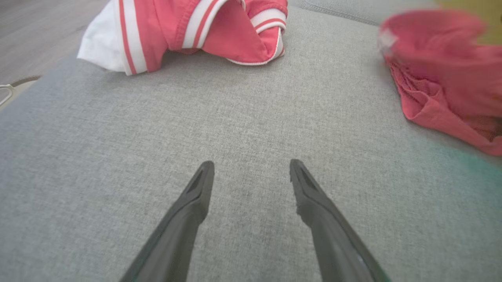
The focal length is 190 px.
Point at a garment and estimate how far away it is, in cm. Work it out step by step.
Location: (234, 28)
Edges: (83, 37), (281, 37)
Size in the image = 281 - 83 = 198 px
Real size ~ 16.6 cm
Distance = focal length * real size / size in the image = 190 * 16.6 / 198 = 15.9 cm
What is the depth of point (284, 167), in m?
0.130
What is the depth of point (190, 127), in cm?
14.0
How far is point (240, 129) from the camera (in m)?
0.142
